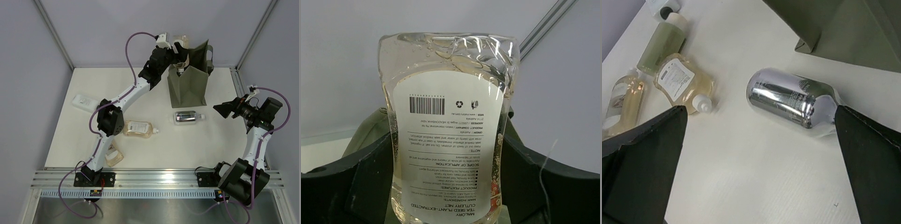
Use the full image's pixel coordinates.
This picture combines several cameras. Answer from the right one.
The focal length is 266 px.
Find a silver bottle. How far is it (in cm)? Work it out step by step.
Location: (791, 98)
Endpoints: (786, 118), (800, 76)
Apparent size = √((800 − 786)² + (118 − 76)²) = 44 px
True size ≈ 5.9 cm
Distance from the camera = focal length × true size / apparent size = 266 × 5.9 / 44 = 35.7 cm
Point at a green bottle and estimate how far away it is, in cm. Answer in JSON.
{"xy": [664, 44], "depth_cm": 60.9}
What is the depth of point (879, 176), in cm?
9.6
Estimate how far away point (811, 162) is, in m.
0.359
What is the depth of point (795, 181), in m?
0.359
